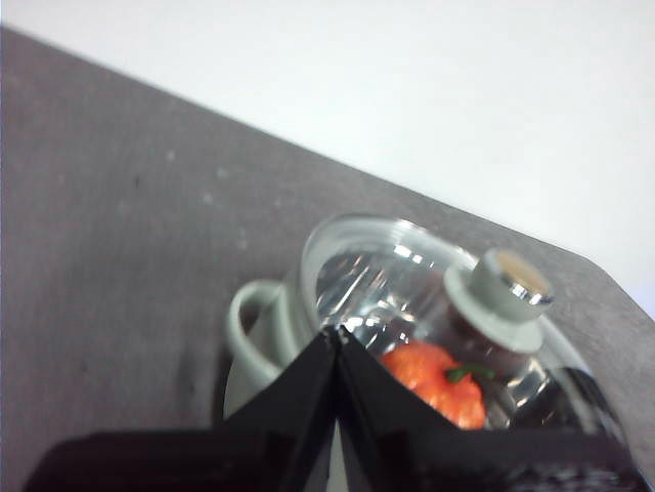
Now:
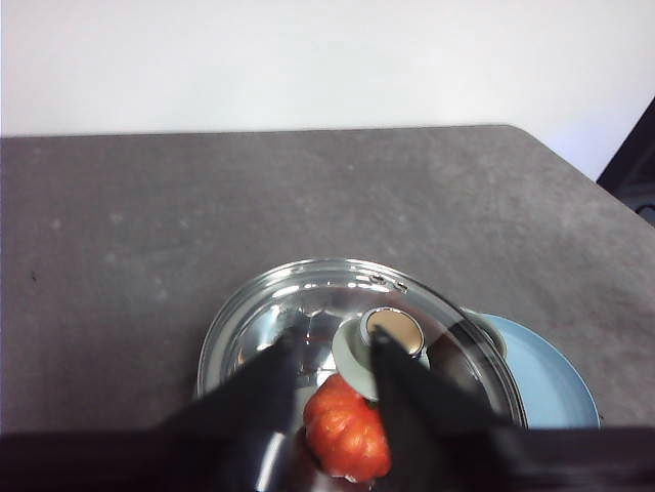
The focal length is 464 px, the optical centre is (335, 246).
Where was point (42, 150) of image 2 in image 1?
[177, 106]
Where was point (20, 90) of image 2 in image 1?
[183, 51]
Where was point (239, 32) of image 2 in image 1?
[381, 73]
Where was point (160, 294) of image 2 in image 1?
[242, 242]
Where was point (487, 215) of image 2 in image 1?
[562, 319]
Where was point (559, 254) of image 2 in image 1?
[632, 382]
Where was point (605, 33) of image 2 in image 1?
out of view
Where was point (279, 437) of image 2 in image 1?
on the gripper
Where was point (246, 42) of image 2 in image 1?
[383, 84]
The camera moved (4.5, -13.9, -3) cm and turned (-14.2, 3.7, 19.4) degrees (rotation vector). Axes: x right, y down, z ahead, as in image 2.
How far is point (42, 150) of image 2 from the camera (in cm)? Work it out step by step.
Same point in image 1: (177, 106)
Lens distortion: small
Without the rotation = (177, 106) rotated by (14.2, -3.7, -19.4) degrees = (62, 41)
Parallax in y = 41 - 150 = -109 px
Pixels from centre = 41 - 246 = -205 px
Depth = (focal length * move down - pixels from centre * move ahead) / parallax = (464 * (-13.9) - (-205) * (-3)) / (-109) = (-6449.6 - 615) / (-109) = -7064.6 / (-109) = 64.8 cm
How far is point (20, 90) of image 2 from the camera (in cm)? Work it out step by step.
Same point in image 1: (183, 51)
Lens distortion: small
Without the rotation = (183, 51) rotated by (14.2, -3.7, -19.4) degrees = (38, -27)
Parallax in y = -27 - 90 = -117 px
Pixels from centre = -27 - 246 = -273 px
Depth = (focal length * move down - pixels from centre * move ahead) / parallax = (464 * (-13.9) - (-273) * (-3)) / (-117) = (-6449.6 - 819) / (-117) = -7268.6 / (-117) = 62.1 cm
